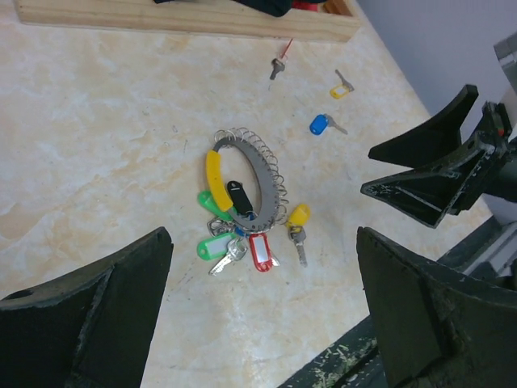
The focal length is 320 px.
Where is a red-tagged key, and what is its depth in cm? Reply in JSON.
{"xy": [261, 252], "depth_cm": 37.0}
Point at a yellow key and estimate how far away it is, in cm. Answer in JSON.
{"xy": [300, 214], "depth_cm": 41.3}
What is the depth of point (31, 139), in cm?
30.5
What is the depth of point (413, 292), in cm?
9.3
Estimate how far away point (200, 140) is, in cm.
39.7
